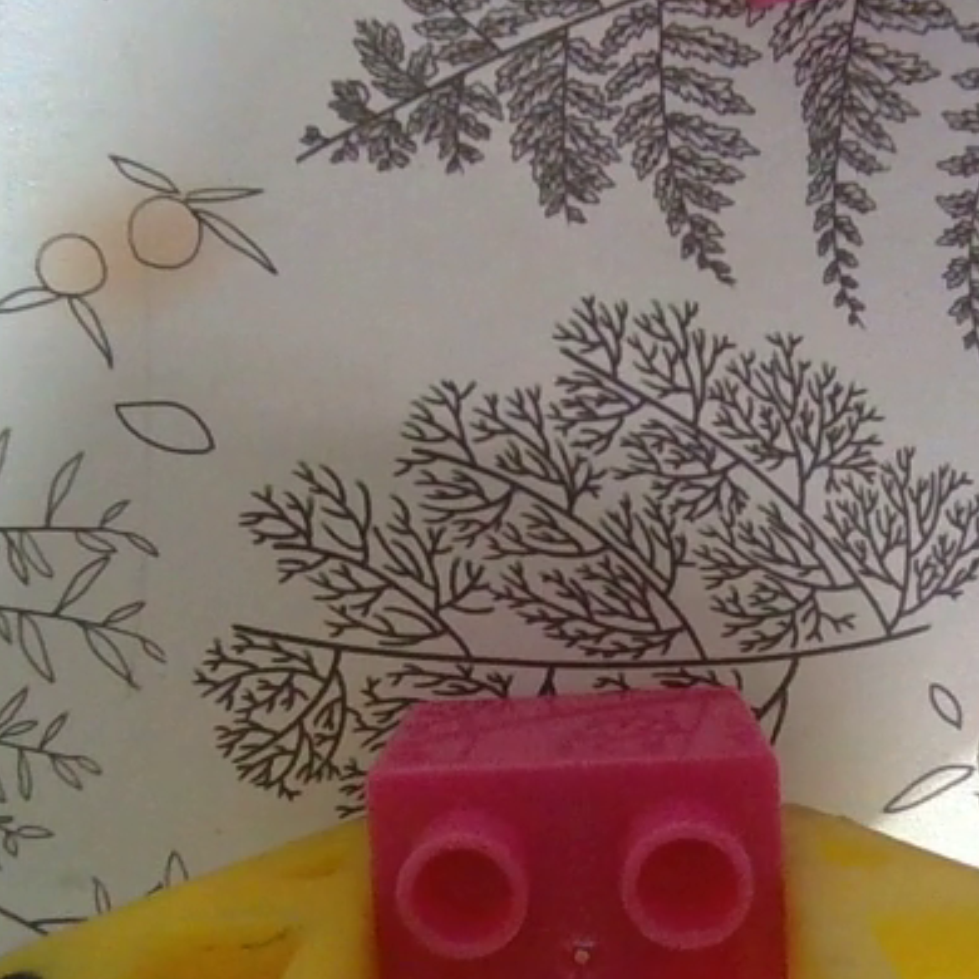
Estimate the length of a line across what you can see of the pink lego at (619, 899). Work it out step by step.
Real size ≈ 3.2 cm
Endpoints: (376, 908), (782, 893)
Size in the image = √((782 − 376)² + (908 − 893)²) = 406 px
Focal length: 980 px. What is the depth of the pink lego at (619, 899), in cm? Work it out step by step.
Distance = focal length × real size ÷ size in the image = 980 × 3.2 ÷ 406 = 7.7 cm
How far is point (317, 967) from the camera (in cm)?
6.5
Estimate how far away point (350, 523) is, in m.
0.09
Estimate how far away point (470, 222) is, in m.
0.09
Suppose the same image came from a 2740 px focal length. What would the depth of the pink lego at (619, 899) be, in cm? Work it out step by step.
Distance = focal length × real size ÷ size in the image = 2740 × 3.2 ÷ 406 = 21.6 cm
